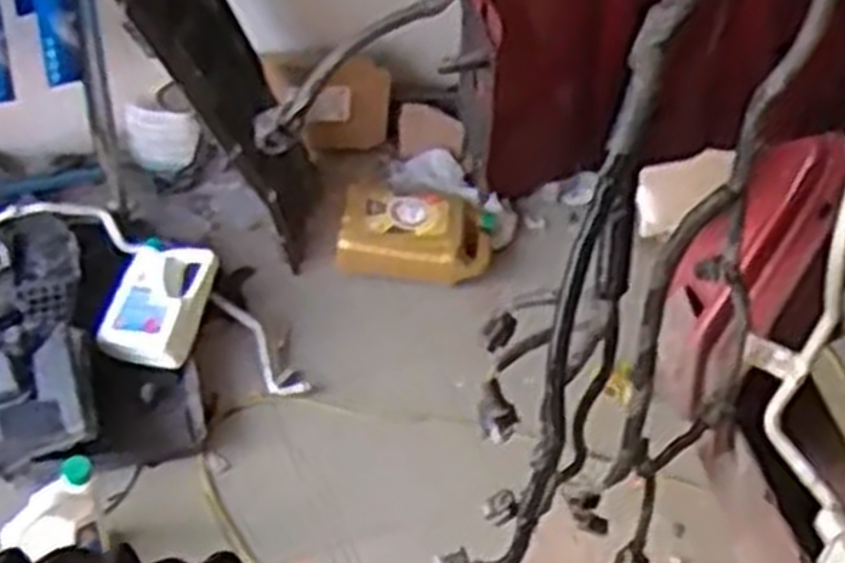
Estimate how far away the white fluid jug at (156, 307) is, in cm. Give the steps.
Endpoints: (176, 246), (136, 365)
Real size ≈ 21.2 cm
Size in the image = √((176 - 136)² + (365 - 246)²) = 126 px
Focal length ≈ 1140 px
Depth = focal length × real size / size in the image = 1140 × 21.2 / 126 = 191.8 cm
